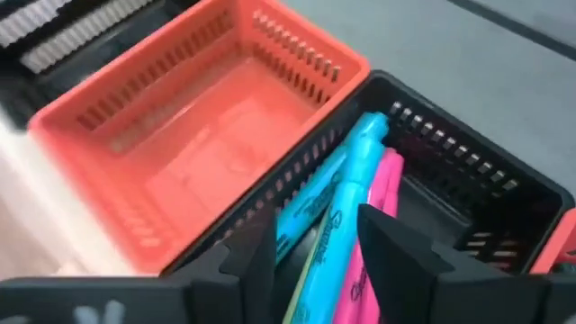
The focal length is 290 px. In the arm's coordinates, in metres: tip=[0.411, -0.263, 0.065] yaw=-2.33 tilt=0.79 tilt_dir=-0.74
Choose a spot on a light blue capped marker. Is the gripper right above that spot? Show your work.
Light blue capped marker: pixel (337, 220)
Going straight down, the gripper lands at: (309, 243)
Offset right in the picture ≈ 0.012 m
Offset up in the picture ≈ 0.005 m
Picture right, in the arm's axes = (cos(yaw), sin(yaw)) = (cos(-2.33), sin(-2.33)) = (-0.688, -0.725)
Picture up, in the arm's axes = (-sin(yaw), cos(yaw)) = (0.725, -0.688)
Move = offset right · picture right + offset up · picture up = 0.012 · (-0.688, -0.725) + 0.005 · (0.725, -0.688) = (-0.005, -0.012) m
Target = tip + move = (0.411, -0.263) + (-0.005, -0.012) = (0.406, -0.275) m
Distance to move = √((-0.005)² + (-0.012)²) = 0.013 m
Lined up (within 0.02 m)? 0.013 < 0.02, so yes
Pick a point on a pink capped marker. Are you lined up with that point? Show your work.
Pink capped marker: pixel (355, 281)
Going straight down, the gripper lands at: (309, 243)
Offset right in the picture ≈ 0.021 m
Offset up in the picture ≈ -0.022 m
Picture right, in the arm's axes = (cos(yaw), sin(yaw)) = (cos(-2.33), sin(-2.33)) = (-0.688, -0.725)
Picture up, in the arm's axes = (-sin(yaw), cos(yaw)) = (0.725, -0.688)
Move = offset right · picture right + offset up · picture up = 0.021 · (-0.688, -0.725) + (-0.022) · (0.725, -0.688) = (-0.030, 0.000) m
Target = tip + move = (0.411, -0.263) + (-0.030, 0.000) = (0.381, -0.263) m
Distance to move = √((-0.030)² + 0.000²) = 0.030 m
Lined up (within 0.02 m)? 0.030 ≥ 0.02, so no
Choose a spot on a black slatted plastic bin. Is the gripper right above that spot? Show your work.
Black slatted plastic bin: pixel (468, 193)
Going straight down, the gripper lands at: (309, 243)
Offset right in the picture ≈ 0.090 m
Offset up in the picture ≈ 0.025 m
Picture right, in the arm's axes = (cos(yaw), sin(yaw)) = (cos(-2.33), sin(-2.33)) = (-0.688, -0.725)
Picture up, in the arm's axes = (-sin(yaw), cos(yaw)) = (0.725, -0.688)
Move = offset right · picture right + offset up · picture up = 0.090 · (-0.688, -0.725) + 0.025 · (0.725, -0.688) = (-0.044, -0.082) m
Target = tip + move = (0.411, -0.263) + (-0.044, -0.082) = (0.367, -0.345) m
Distance to move = √((-0.044)² + (-0.082)²) = 0.093 m
Lined up (within 0.02 m)? 0.093 ≥ 0.02, so no
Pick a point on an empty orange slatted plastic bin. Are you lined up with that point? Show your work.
Empty orange slatted plastic bin: pixel (193, 139)
Going straight down, the gripper lands at: (309, 243)
Offset right in the picture ≈ -0.079 m
Offset up in the picture ≈ 0.074 m
Picture right, in the arm's axes = (cos(yaw), sin(yaw)) = (cos(-2.33), sin(-2.33)) = (-0.688, -0.725)
Picture up, in the arm's axes = (-sin(yaw), cos(yaw)) = (0.725, -0.688)
Move = offset right · picture right + offset up · picture up = -0.079 · (-0.688, -0.725) + 0.074 · (0.725, -0.688) = (0.108, 0.006) m
Target = tip + move = (0.411, -0.263) + (0.108, 0.006) = (0.519, -0.257) m
Distance to move = √(0.108² + 0.006²) = 0.108 m
Lined up (within 0.02 m)? 0.108 ≥ 0.02, so no
